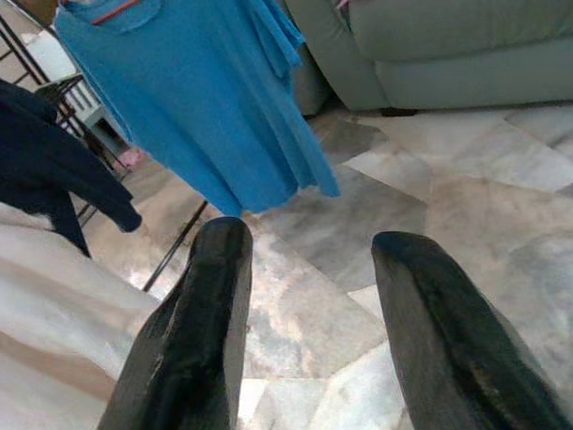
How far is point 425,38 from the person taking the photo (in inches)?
35.90

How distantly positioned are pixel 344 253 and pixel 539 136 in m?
0.59

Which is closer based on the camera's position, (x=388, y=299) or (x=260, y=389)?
(x=388, y=299)

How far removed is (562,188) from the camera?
848mm

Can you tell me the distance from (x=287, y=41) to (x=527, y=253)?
2.229 feet

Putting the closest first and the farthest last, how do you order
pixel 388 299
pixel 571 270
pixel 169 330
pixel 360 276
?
pixel 169 330 → pixel 388 299 → pixel 571 270 → pixel 360 276

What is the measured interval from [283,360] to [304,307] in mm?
137

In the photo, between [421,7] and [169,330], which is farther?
[421,7]

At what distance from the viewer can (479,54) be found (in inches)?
35.59

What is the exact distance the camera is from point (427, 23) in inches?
34.47

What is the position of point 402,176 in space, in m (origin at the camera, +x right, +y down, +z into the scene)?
(0.331, -0.111, 1.071)

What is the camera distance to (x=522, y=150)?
0.95 m

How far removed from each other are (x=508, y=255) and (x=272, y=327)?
22.13 inches

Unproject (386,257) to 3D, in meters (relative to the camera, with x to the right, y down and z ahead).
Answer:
(0.023, 0.010, 0.088)

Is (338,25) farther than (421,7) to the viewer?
Yes

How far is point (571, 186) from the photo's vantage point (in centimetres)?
84.2

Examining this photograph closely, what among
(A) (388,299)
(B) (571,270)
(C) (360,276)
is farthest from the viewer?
(C) (360,276)

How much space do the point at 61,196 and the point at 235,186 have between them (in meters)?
0.44

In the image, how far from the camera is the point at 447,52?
92.3 cm

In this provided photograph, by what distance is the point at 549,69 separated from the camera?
0.88 m

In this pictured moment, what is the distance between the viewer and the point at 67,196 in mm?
654

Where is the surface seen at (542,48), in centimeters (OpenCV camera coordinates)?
(58.0, -37.8, 84.2)

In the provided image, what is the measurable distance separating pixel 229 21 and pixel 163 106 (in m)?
0.23
